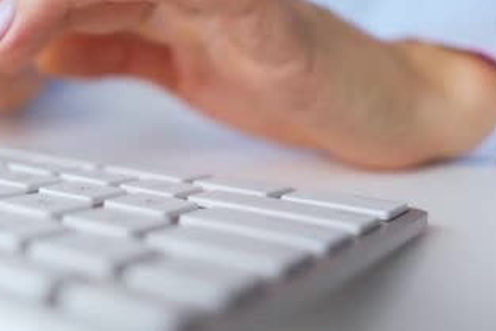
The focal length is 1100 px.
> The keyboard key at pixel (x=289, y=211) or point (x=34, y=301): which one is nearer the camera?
point (x=34, y=301)
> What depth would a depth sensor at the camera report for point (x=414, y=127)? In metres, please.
~0.284 m
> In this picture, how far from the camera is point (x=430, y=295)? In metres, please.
~0.200 m
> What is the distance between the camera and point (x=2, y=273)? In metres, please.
~0.169 m
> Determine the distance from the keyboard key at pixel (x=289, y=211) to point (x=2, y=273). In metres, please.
~0.062 m
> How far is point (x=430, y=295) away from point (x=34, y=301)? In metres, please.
~0.078 m
